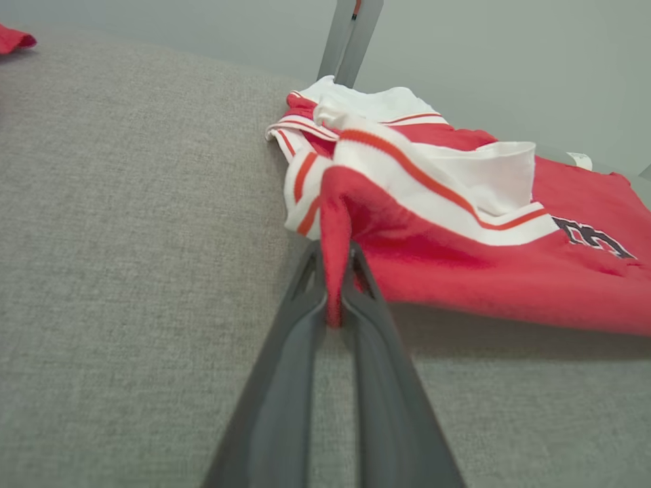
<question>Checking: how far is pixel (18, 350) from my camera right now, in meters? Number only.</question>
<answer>0.110</answer>
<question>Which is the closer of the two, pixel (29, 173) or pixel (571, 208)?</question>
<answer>pixel (29, 173)</answer>
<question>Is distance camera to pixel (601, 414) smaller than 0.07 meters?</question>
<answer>no</answer>
